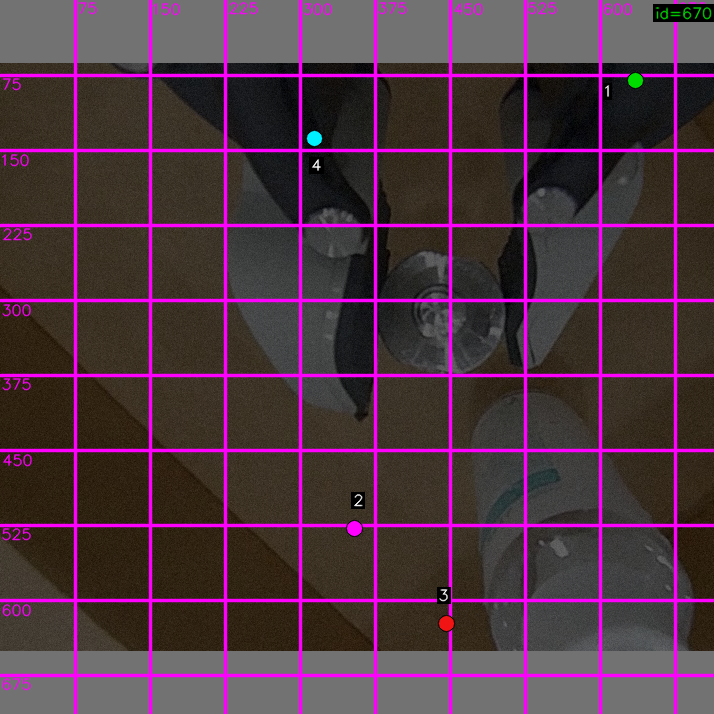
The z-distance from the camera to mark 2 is 211mm.
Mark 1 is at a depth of 66mm.
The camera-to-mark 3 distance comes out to 215mm.
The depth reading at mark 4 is 80mm.
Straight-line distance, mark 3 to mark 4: 192mm.
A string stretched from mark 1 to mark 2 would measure 177mm.
